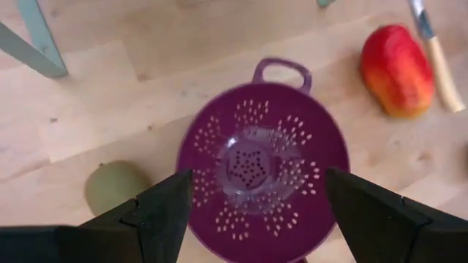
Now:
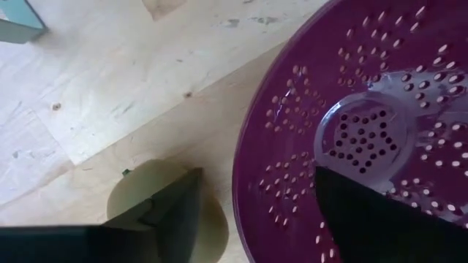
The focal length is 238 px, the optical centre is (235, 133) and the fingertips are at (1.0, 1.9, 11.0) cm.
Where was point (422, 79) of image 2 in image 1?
[275, 136]
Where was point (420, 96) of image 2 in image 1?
[275, 145]
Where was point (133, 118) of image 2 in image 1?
[108, 136]
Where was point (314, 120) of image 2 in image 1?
[220, 150]
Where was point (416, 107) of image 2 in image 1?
[274, 151]
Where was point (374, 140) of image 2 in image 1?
[254, 167]
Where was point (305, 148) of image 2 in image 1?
[215, 167]
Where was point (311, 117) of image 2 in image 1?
[219, 148]
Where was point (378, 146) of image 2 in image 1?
[256, 171]
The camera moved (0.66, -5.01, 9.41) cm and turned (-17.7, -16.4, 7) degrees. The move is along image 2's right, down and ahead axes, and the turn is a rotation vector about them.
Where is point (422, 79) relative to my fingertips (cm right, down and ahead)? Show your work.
In image 1: (275, 136)
Lens distortion: small
With the camera's turn undone = (275, 136) rotated by (17.7, 16.4, -7) degrees = (351, 46)
Shift in x = 351 - 422 = -71 px
Pixels from centre = 351 - 235 = 116 px
Depth = (focal length * move right - pixels from centre * move ahead) / shift = (238 * 0.66 - 116 * 9.41) / (-71) = (157.08 - 1091.56) / (-71) = -934.48 / (-71) = 13.2 cm
Right of the camera = (x - centre x) * depth / focal length = (422 - 235) * 13.2 / 238 = 10.4 cm
Down from the camera = (y - centre y) * depth / focal length = (79 - 133) * 13.2 / 238 = -3.0 cm
From the fingertips = (right, down, depth) - fingertips = (10.4, -3.0, 13.2) - (1.0, 1.9, 11.0) = (9.4, -4.9, 2.2) cm
Would the fingertips close on that exact spot? no
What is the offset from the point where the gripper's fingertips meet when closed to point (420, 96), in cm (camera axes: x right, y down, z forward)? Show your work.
In image 1: (275, 145)
Lens distortion: small
With the camera's turn undone = (275, 145) rotated by (17.7, 16.4, -7) degrees = (351, 57)
Shift in x = 351 - 420 = -69 px
Pixels from centre = 351 - 235 = 116 px
Depth = (focal length * move right - pixels from centre * move ahead) / shift = (238 * 0.66 - 116 * 9.41) / (-69) = (157.08 - 1091.56) / (-69) = -934.48 / (-69) = 13.5 cm
Right of the camera = (x - centre x) * depth / focal length = (420 - 235) * 13.5 / 238 = 10.5 cm
Down from the camera = (y - centre y) * depth / focal length = (96 - 133) * 13.5 / 238 = -2.1 cm
From the fingertips = (right, down, depth) - fingertips = (10.5, -2.1, 13.5) - (1.0, 1.9, 11.0) = (9.5, -4.0, 2.5) cm
Would the fingertips close on that exact spot? no
